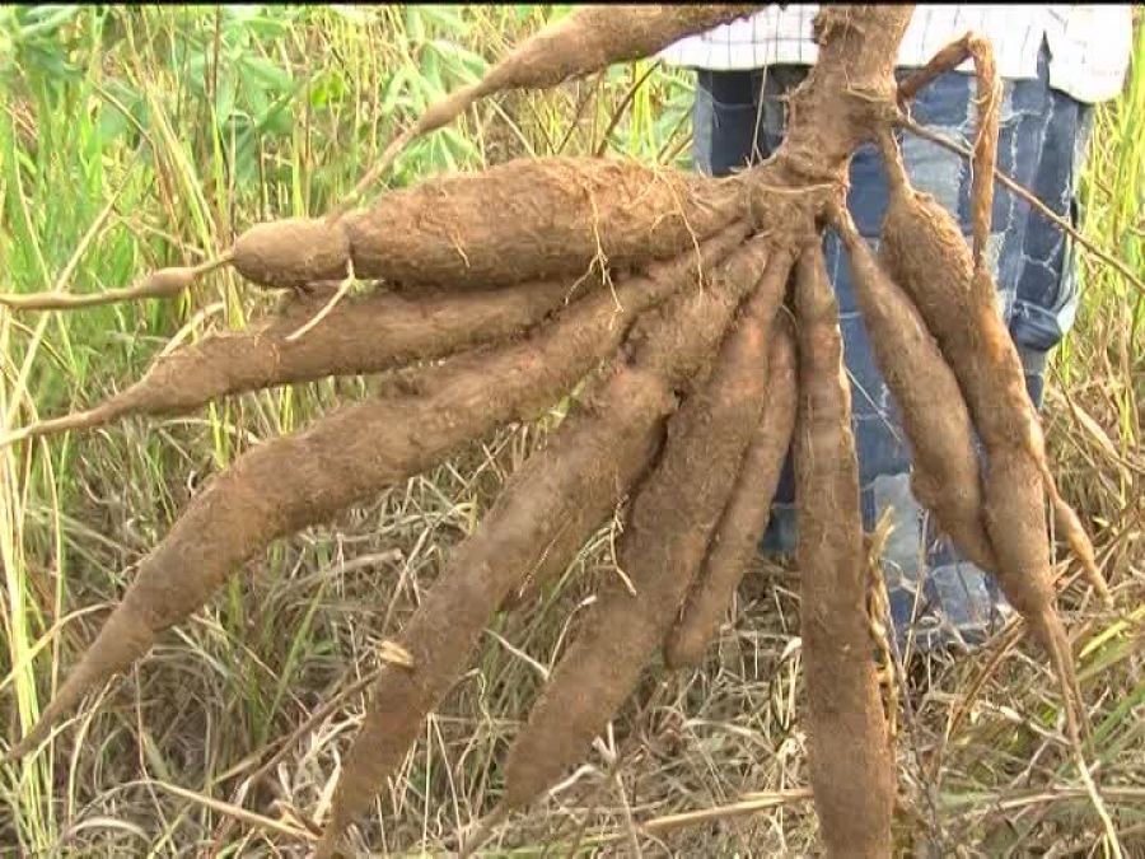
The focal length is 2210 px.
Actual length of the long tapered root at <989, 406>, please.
47.4 centimetres

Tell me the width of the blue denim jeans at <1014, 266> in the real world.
41.5 centimetres

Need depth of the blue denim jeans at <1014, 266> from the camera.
228.3 centimetres

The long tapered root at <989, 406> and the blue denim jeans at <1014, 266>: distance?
60.5 centimetres

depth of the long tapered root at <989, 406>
171.2 centimetres

